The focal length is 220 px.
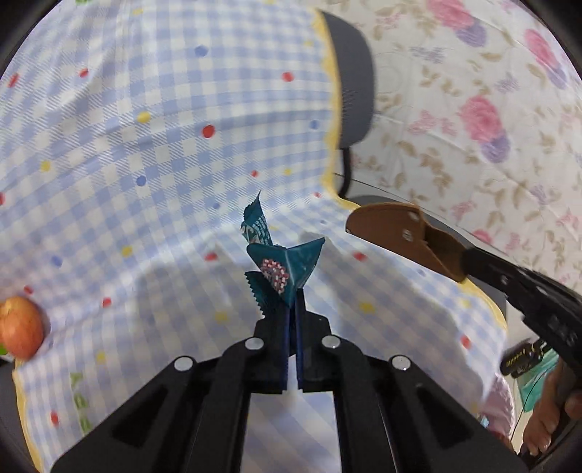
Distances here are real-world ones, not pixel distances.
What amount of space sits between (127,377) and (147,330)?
53 millimetres

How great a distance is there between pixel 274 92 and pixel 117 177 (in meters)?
0.21

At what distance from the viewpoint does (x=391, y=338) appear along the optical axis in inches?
6.91

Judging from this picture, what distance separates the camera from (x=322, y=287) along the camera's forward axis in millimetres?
219

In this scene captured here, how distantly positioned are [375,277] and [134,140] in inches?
11.58

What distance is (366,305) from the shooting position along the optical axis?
206 millimetres

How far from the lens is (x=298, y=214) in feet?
1.09

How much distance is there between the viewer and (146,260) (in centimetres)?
23.2

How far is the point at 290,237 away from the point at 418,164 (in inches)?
15.30

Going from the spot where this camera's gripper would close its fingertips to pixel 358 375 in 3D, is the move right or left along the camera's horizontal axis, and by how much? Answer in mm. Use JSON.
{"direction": "right", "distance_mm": 21}

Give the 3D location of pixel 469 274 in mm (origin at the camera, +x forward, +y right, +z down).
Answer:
(118, 123, 20)

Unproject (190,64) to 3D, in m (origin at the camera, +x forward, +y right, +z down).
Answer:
(0.159, -0.104, -0.188)

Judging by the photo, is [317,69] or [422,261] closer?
[422,261]

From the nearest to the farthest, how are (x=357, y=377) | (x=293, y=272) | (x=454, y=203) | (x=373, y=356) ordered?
(x=357, y=377), (x=293, y=272), (x=373, y=356), (x=454, y=203)

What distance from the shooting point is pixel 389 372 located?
61mm

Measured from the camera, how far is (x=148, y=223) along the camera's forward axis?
221 millimetres

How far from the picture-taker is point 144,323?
0.17 meters

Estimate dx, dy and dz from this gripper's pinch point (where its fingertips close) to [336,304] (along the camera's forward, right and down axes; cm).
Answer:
(7.3, 4.4, 2.1)

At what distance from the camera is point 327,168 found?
36.3cm

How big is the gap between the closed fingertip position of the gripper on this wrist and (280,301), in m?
0.02

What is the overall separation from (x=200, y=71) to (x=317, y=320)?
25.3cm

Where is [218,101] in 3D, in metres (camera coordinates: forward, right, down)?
(0.199, -0.079, -0.157)

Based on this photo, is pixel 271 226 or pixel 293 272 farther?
pixel 271 226

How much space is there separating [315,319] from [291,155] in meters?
0.27

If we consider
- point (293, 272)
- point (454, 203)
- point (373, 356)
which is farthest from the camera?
point (454, 203)

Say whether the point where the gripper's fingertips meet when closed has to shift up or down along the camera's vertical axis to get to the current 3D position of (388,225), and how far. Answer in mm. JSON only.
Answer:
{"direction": "up", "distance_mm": 50}

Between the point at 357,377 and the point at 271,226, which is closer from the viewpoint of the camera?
the point at 357,377
